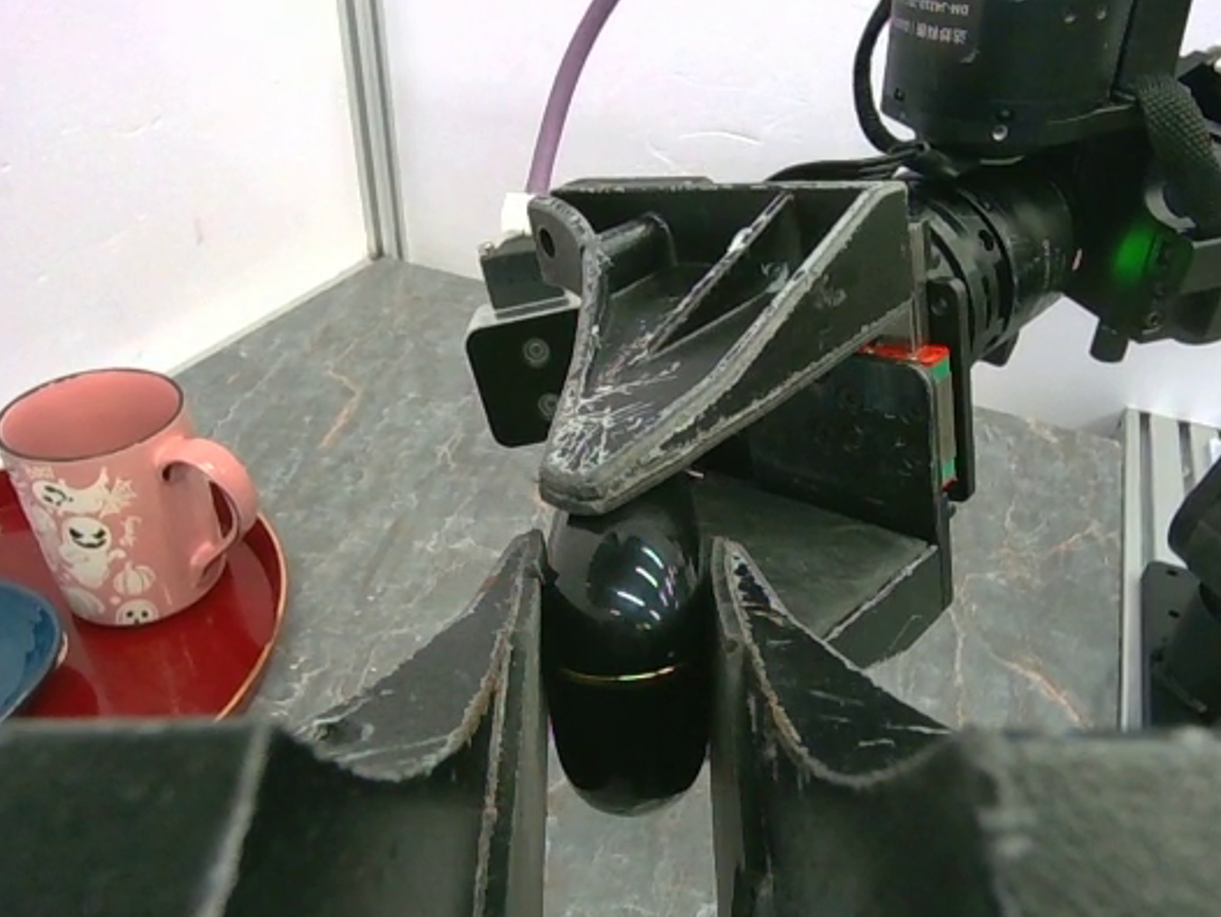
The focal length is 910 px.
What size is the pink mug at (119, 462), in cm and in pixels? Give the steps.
Actual size ≈ 13.6 cm
Endpoints: (76, 376), (189, 602)
Size in pixels = sqrt((189 - 76)^2 + (602 - 376)^2) = 253 px
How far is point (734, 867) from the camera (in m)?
0.101
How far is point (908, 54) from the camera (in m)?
0.220
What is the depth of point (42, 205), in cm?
62.2
